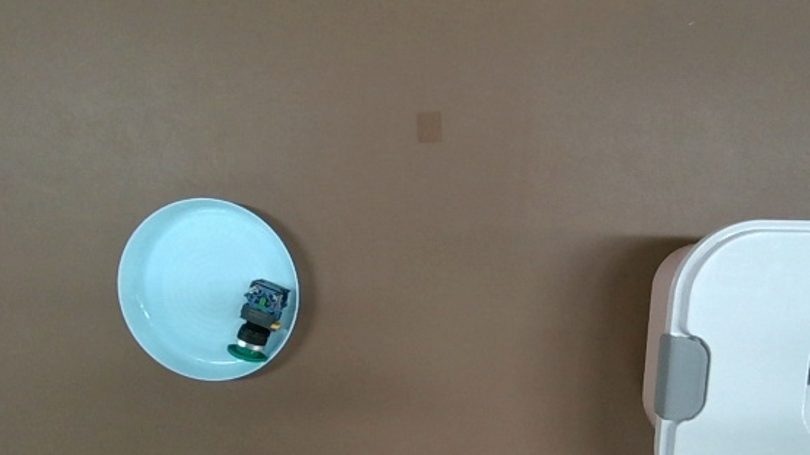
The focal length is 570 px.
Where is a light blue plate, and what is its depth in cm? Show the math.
Pixel: (190, 261)
Opposite edges: (208, 199), (208, 379)
Size in pixels = 379 - 199 = 180 px
Actual size: about 18.4 cm
Depth = focal length * actual size / size in pixels = 570 * 18.4 / 180 = 58.3 cm
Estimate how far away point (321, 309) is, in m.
0.583
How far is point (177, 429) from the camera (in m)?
0.607
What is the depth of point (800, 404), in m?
0.424
